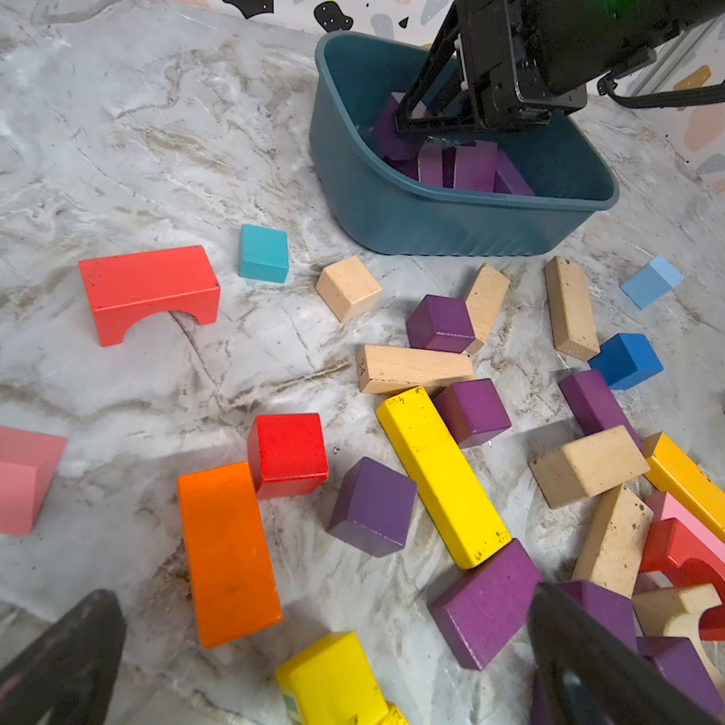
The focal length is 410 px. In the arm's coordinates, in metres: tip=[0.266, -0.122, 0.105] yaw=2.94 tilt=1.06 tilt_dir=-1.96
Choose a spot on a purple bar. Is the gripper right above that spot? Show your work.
Purple bar: at (484, 603)
Spot straight below the gripper: (273, 617)
Gap right in the image ≈ 0.102 m
Gap up in the image ≈ 0.007 m
Image right, in the arm's axes = (cos(yaw), sin(yaw)) = (cos(2.94), sin(2.94)) = (-0.980, 0.200)
Image up, in the arm's axes = (-sin(yaw), cos(yaw)) = (-0.200, -0.980)
Move = gap right * image right + gap up * image up = 0.102 * (-0.980, 0.200) + 0.007 * (-0.200, -0.980) = (-0.101, 0.014) m
New position = tip + move = (0.266, -0.122) + (-0.101, 0.014) = (0.165, -0.108) m
Distance to move = sqrt((-0.101)^2 + 0.014^2) = 0.102 m
Lined up (within 0.02 m)? 0.102 >= 0.02, so no
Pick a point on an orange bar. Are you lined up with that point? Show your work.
Orange bar: at (226, 551)
Spot straight below the gripper: (273, 617)
Gap right in the image ≈ -0.020 m
Gap up in the image ≈ 0.021 m
Image right, in the arm's axes = (cos(yaw), sin(yaw)) = (cos(2.94), sin(2.94)) = (-0.980, 0.200)
Image up, in the arm's axes = (-sin(yaw), cos(yaw)) = (-0.200, -0.980)
Move = gap right * image right + gap up * image up = -0.020 * (-0.980, 0.200) + 0.021 * (-0.200, -0.980) = (0.015, -0.025) m
New position = tip + move = (0.266, -0.122) + (0.015, -0.025) = (0.281, -0.147) m
Distance to move = sqrt(0.015^2 + (-0.025)^2) = 0.029 m
Lined up (within 0.02 m)? 0.029 >= 0.02, so no
